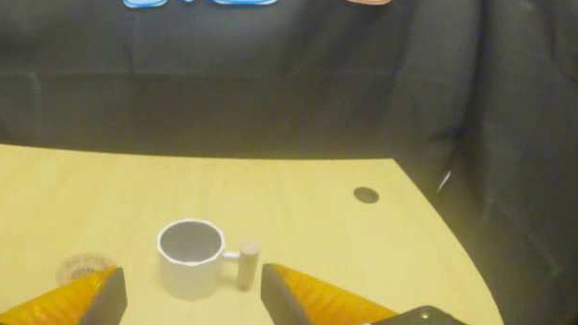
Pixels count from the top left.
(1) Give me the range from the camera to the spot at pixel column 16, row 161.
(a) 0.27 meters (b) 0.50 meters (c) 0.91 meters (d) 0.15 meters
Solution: (b) 0.50 meters
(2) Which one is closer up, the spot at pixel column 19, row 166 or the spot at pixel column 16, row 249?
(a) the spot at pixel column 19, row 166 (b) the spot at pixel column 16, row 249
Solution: (b) the spot at pixel column 16, row 249
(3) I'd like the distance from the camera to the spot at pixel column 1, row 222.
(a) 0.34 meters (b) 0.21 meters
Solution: (a) 0.34 meters
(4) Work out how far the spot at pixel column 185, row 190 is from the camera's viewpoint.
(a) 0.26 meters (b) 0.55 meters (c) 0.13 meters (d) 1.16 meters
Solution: (b) 0.55 meters
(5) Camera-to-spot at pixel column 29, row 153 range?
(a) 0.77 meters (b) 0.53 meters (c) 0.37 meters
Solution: (b) 0.53 meters
